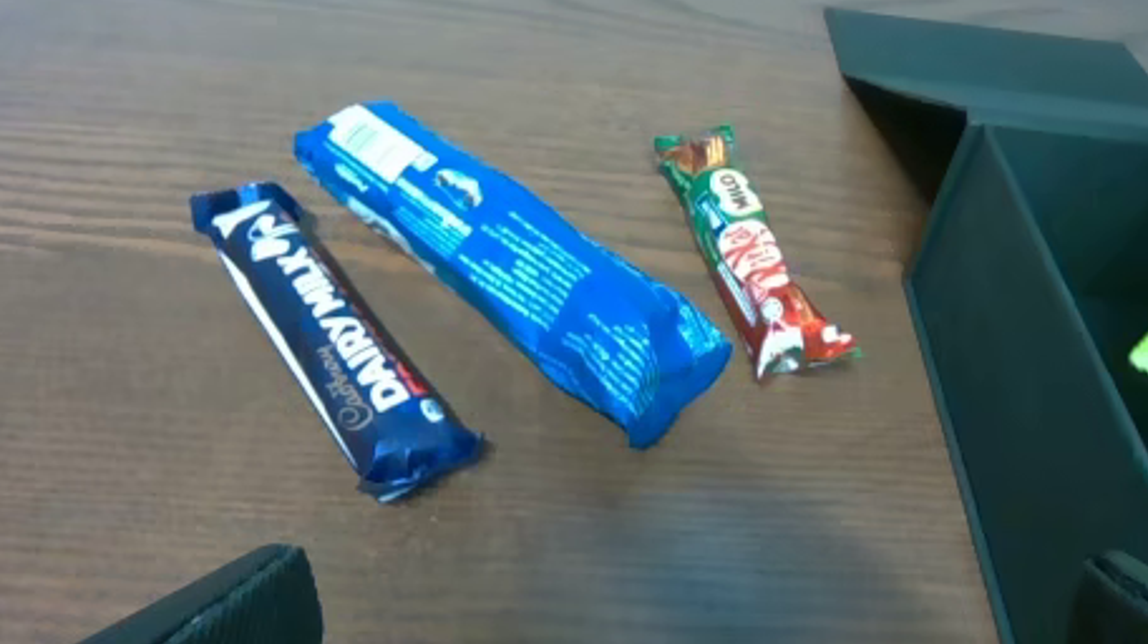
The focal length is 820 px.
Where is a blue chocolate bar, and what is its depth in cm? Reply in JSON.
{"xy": [620, 340], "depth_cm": 25.6}
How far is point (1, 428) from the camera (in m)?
0.244
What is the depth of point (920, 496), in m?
0.268
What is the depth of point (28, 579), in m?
0.215
